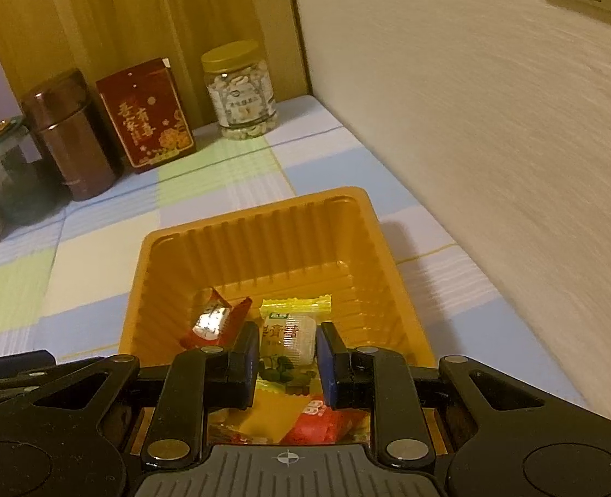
Q1. Quick one: depth of the orange plastic tray at (256, 217)?
(A) 78.1 centimeters
(B) 36.4 centimeters
A1. B

Q2. Depth to the red box at (147, 121), please.
(A) 37.3 centimeters
(B) 55.2 centimeters
A2. B

Q3. What's the z-distance of the yellow-green wrapped candy at (291, 337) from the camera?
(A) 13.9 centimeters
(B) 59.5 centimeters
(C) 28.7 centimeters
A3. A

Q4. Let me know whether the brown canister at (71, 135) is farther from the camera than 20 centimeters.
(A) Yes
(B) No
A4. A

Q5. Estimate the camera's range to the cashew jar at (241, 91).
(A) 33.3 centimeters
(B) 56.0 centimeters
A5. B

Q6. Order the spot at pixel (459, 255) and the spot at pixel (492, 413) by distance to the camera: which is closest?
(A) the spot at pixel (492, 413)
(B) the spot at pixel (459, 255)
A6. A

Q7. Which has the larger distance to the camera, the spot at pixel (189, 18) or the spot at pixel (101, 283)?
(A) the spot at pixel (189, 18)
(B) the spot at pixel (101, 283)
A7. A

Q8. Depth estimate for the spot at pixel (413, 407), please.
(A) 7.1 centimeters
(B) 3.7 centimeters
A8. A

